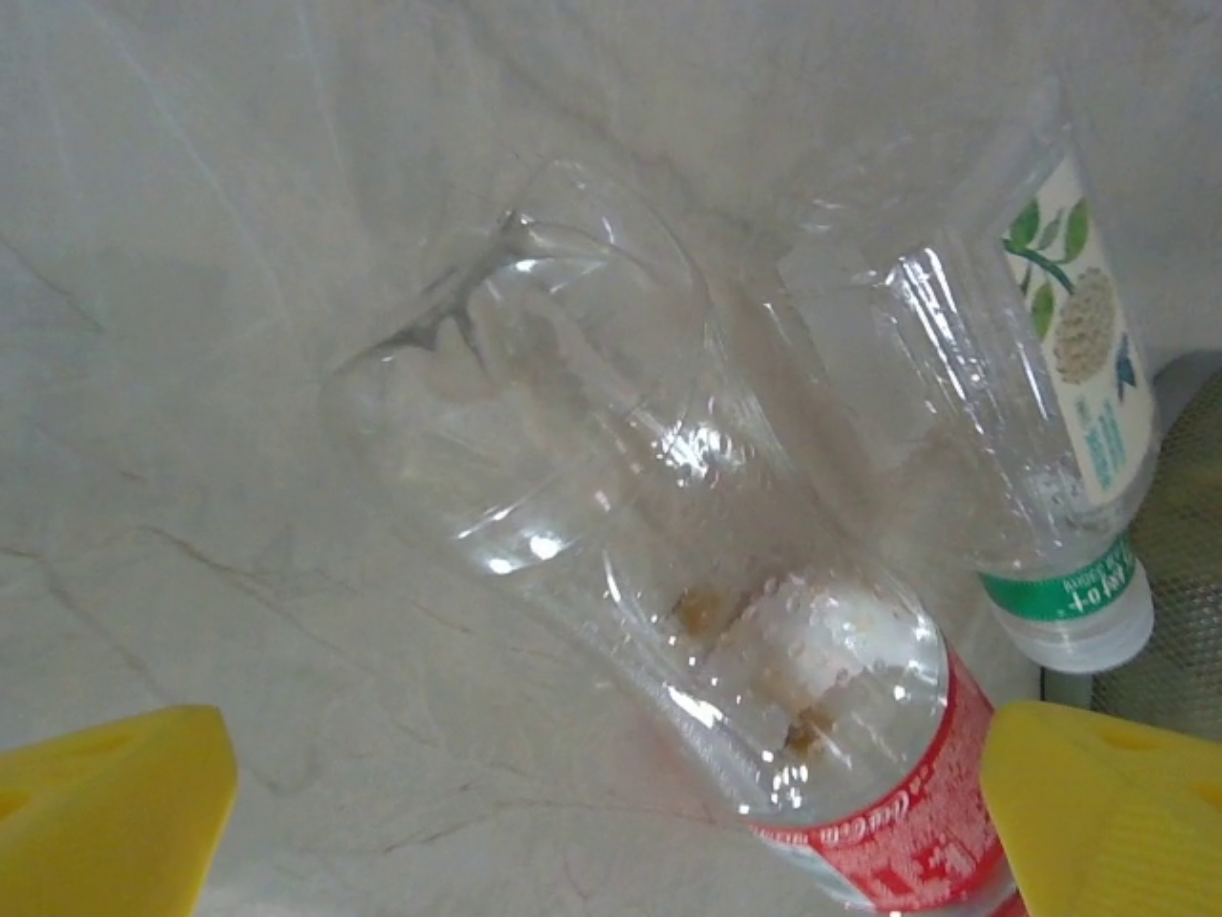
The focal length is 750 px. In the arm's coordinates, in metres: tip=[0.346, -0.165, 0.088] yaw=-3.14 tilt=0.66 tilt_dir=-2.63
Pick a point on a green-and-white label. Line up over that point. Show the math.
Green-and-white label: pixel (1072, 597)
Where the gripper would land: (413, 600)
Error right in the image: about 0.161 m
Error up in the image: about -0.017 m
Image right, in the arm's axes = (cos(yaw), sin(yaw)) = (cos(-3.14), sin(-3.14)) = (-1.000, -0.002)
Image up, in the arm's axes = (-sin(yaw), cos(yaw)) = (0.002, -1.000)
Move = error right * image right + error up * image up = 0.161 * (-1.000, -0.002) + (-0.017) * (0.002, -1.000) = (-0.161, 0.017) m
New position = tip + move = (0.346, -0.165) + (-0.161, 0.017) = (0.185, -0.148) m
Distance to move = sqrt((-0.161)^2 + 0.017^2) = 0.162 m
Lined up before the move (within 0.02 m)? 0.162 >= 0.02, so no
